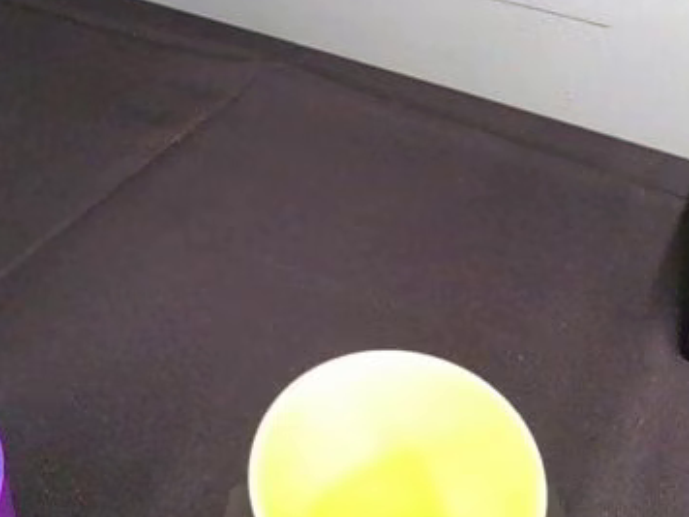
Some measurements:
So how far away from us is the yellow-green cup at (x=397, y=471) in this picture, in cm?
19 centimeters or so.
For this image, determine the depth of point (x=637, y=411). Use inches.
11 inches from the camera.
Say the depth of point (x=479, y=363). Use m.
Close to 0.29 meters.
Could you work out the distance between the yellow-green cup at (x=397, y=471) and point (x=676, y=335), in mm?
approx 172 millimeters
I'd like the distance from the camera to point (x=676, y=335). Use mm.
307 millimeters or so.
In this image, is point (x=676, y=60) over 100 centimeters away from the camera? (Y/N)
N.
